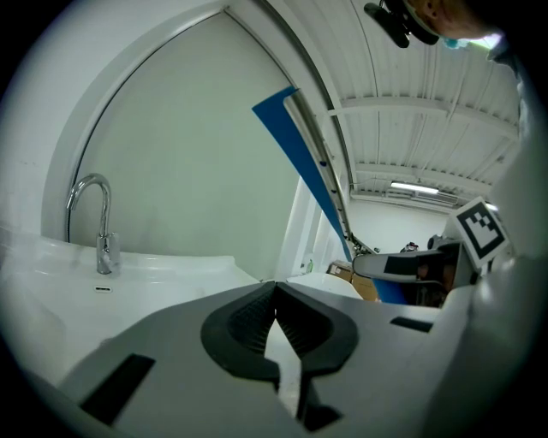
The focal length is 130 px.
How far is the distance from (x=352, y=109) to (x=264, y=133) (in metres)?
1.458

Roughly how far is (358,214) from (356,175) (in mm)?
1502

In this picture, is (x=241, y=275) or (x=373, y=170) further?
(x=373, y=170)

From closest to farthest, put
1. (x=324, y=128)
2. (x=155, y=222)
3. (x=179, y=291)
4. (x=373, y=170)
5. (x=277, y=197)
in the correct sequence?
(x=179, y=291)
(x=155, y=222)
(x=277, y=197)
(x=324, y=128)
(x=373, y=170)

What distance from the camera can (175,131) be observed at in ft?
1.570

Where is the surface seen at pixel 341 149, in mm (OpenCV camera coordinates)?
(1321, -1381, 2221)

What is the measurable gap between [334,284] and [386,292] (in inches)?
75.11

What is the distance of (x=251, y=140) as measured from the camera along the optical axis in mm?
857

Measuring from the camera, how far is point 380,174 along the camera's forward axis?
8.532ft

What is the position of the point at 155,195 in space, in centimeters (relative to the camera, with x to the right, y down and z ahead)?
(-55.9, -11.0, 47.8)

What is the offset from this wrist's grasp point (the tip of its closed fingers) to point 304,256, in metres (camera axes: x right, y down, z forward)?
(0.521, 0.610, 2.097)

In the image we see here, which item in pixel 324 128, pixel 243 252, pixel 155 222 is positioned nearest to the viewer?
pixel 155 222

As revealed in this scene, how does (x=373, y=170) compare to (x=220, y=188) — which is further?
(x=373, y=170)

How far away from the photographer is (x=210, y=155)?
0.657m

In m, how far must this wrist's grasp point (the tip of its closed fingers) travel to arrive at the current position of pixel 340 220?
0.075

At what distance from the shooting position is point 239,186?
0.864 m

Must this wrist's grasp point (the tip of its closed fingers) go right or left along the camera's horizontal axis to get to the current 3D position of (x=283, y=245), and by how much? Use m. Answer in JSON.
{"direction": "right", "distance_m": 0.100}

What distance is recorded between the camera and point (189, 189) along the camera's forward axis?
609 mm

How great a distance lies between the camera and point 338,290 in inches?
59.57

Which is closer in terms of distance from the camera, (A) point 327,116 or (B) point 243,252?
(B) point 243,252

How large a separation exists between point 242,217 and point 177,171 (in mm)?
523

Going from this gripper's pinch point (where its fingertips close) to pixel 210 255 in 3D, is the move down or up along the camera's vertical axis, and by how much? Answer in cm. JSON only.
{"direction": "down", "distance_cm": 18.3}

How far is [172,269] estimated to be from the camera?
1.304ft

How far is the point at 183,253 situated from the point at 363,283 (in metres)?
3.210

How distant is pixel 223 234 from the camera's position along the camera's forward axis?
2.731ft

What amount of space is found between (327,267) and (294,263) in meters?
1.979

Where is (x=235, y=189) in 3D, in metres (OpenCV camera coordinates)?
(-0.261, -0.199, 0.845)
